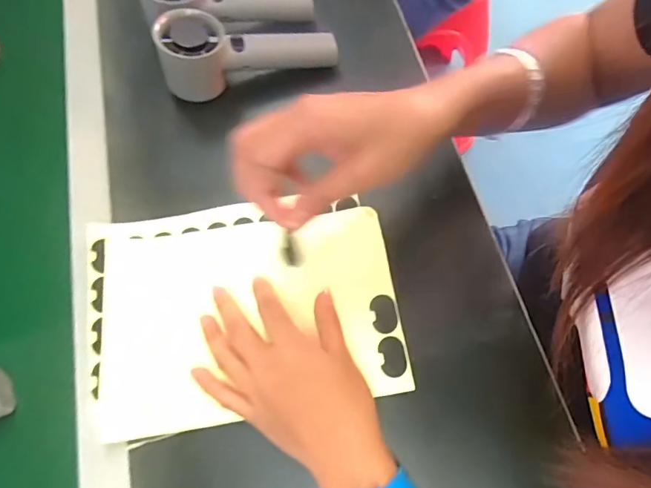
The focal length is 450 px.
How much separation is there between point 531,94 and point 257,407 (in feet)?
0.944

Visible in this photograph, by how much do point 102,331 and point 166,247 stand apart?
78 millimetres

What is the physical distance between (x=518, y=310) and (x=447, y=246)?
0.322 feet

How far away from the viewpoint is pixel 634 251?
0.753 ft

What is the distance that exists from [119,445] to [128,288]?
0.111m

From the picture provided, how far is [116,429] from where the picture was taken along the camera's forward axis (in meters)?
0.315

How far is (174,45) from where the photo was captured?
385mm

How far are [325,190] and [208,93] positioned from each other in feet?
0.738

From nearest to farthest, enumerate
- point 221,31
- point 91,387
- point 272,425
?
point 272,425
point 91,387
point 221,31

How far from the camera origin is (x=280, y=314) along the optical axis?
0.316m

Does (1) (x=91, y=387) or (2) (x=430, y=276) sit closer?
(1) (x=91, y=387)

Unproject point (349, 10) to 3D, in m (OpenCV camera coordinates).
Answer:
(0.034, -0.323, 0.619)

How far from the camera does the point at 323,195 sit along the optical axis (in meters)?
0.260

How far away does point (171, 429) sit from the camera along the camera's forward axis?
318 mm

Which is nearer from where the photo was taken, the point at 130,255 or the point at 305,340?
the point at 305,340

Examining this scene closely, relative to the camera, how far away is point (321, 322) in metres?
0.323

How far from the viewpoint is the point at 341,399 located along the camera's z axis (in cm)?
27.4

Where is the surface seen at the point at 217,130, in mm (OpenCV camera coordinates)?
(-105, -111, 448)

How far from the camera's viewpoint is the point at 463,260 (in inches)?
16.31

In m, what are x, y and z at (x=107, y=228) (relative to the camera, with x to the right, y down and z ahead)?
(-0.175, -0.012, 0.375)

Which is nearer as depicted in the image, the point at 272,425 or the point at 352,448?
the point at 352,448

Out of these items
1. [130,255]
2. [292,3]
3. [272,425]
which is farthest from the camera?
[292,3]

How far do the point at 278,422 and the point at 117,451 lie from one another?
4.58 inches
